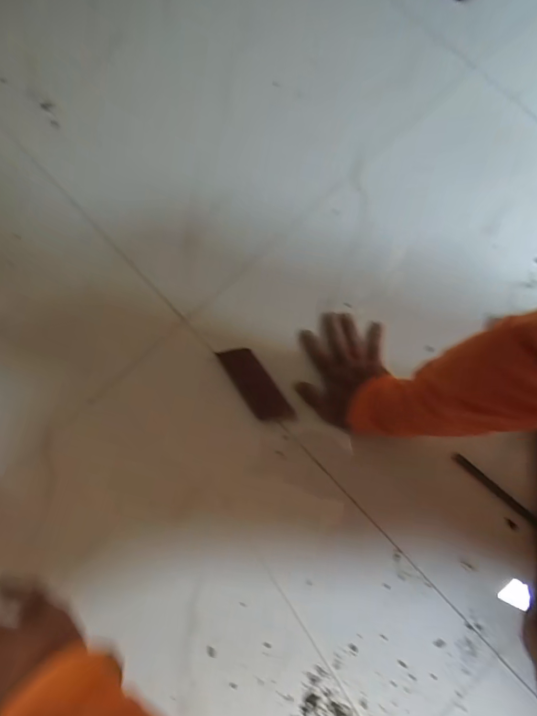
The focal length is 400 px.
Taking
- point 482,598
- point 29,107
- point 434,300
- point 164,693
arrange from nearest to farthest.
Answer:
point 164,693
point 482,598
point 434,300
point 29,107

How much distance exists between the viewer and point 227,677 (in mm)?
452

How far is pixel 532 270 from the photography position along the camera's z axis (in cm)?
63.5

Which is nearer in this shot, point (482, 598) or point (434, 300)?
point (482, 598)

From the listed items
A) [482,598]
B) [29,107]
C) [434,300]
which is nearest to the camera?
[482,598]

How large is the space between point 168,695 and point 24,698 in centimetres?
35.3

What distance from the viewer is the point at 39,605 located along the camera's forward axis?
25.0cm

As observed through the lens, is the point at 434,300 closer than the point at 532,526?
No

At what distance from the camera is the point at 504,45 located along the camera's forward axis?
2.455 feet

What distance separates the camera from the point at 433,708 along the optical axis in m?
0.450

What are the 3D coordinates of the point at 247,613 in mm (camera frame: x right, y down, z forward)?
(-28, 338, 475)

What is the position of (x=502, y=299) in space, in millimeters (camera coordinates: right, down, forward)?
(345, -77, 630)

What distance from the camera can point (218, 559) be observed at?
50.1 centimetres

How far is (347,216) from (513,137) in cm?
28.3

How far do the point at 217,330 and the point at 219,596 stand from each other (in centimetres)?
36.9

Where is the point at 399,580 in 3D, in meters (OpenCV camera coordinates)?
(0.170, 0.296, 0.491)

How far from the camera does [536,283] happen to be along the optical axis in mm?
619

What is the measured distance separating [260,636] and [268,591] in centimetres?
5.6

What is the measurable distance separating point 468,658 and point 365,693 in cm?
13.9

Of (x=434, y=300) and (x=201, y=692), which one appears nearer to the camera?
(x=201, y=692)

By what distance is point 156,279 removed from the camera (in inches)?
25.64

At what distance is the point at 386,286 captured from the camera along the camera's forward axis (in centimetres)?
64.7

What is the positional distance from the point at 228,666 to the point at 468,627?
314mm
